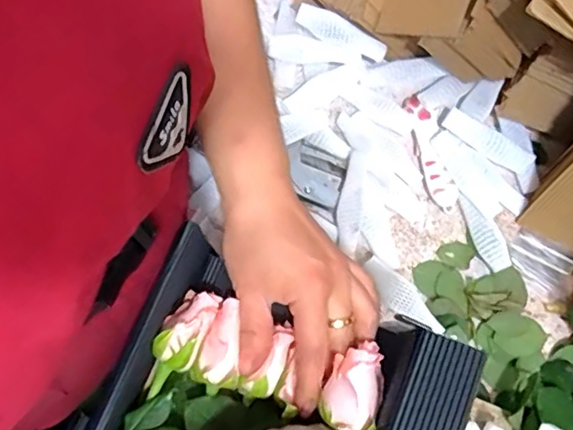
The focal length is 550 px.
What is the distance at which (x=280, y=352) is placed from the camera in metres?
0.343

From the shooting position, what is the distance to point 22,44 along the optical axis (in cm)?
16.1

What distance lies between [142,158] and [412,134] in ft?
1.227

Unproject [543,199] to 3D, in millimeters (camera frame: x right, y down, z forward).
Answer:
(244, -15, 523)

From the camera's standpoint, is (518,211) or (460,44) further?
(518,211)

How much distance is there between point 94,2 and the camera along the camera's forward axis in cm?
18.0

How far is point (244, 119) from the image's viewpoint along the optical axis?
33.9 centimetres

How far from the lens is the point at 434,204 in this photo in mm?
526

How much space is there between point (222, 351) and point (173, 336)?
0.100 feet

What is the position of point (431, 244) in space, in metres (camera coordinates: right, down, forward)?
(0.138, 0.028, 0.525)

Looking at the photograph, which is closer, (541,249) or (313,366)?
(313,366)

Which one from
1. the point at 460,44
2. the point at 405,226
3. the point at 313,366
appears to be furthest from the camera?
the point at 405,226

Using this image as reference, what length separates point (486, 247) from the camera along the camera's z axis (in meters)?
0.507

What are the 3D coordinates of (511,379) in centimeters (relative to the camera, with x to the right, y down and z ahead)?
(20.2, 14.8, 49.6)

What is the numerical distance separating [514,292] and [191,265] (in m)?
0.308

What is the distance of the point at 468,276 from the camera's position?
1.695ft

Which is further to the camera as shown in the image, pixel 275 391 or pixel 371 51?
pixel 371 51

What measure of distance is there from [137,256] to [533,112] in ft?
1.289

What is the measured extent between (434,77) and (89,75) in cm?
42.6

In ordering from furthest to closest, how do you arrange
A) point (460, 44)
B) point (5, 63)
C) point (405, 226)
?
point (405, 226)
point (460, 44)
point (5, 63)

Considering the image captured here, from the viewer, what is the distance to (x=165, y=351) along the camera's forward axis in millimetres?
328

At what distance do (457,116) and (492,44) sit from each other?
75mm

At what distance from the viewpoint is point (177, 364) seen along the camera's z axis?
0.334 meters
